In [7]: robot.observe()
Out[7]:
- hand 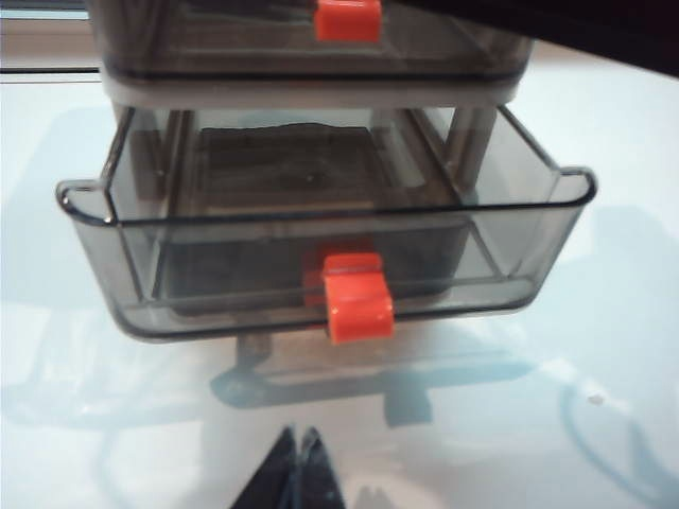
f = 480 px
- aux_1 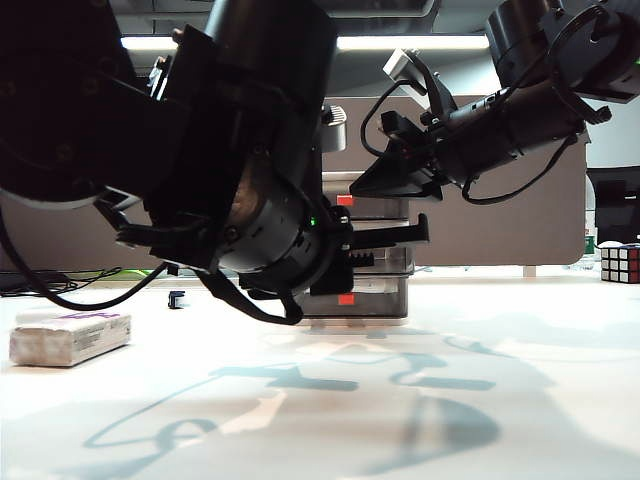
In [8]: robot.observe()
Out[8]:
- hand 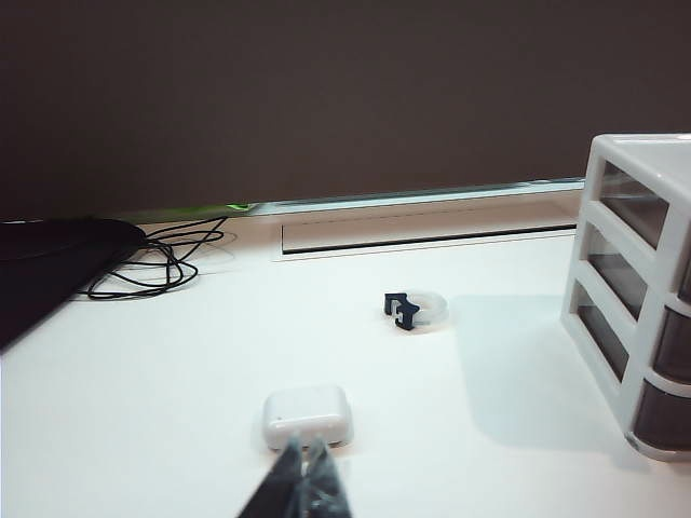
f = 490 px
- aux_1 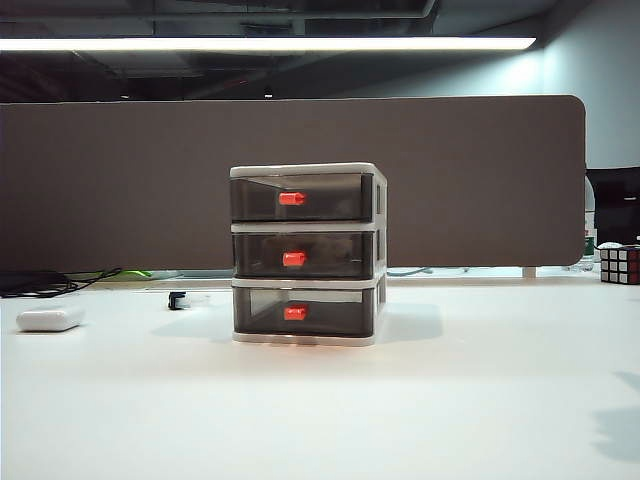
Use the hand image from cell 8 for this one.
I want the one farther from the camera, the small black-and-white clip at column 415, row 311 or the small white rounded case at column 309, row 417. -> The small black-and-white clip, by depth.
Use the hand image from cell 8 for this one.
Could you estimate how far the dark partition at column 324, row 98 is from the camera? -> The camera is 62cm from the dark partition at column 324, row 98.
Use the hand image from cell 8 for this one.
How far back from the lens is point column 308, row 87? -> It's about 61cm away.
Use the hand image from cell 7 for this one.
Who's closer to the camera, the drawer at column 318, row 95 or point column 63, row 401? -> That would be the drawer at column 318, row 95.
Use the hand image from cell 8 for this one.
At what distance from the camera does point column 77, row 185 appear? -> Around 63cm.
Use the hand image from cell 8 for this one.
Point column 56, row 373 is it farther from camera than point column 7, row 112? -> No
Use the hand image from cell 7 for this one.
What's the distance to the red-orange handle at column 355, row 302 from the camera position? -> The depth is 12cm.
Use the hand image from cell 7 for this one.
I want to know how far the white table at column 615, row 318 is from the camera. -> Around 24cm.
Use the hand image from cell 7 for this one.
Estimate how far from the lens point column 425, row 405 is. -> The depth is 19cm.
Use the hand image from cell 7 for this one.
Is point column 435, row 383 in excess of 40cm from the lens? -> No
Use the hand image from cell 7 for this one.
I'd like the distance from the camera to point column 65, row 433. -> It's 17cm away.
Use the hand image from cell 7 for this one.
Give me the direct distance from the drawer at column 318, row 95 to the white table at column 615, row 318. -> Estimated: 19cm.
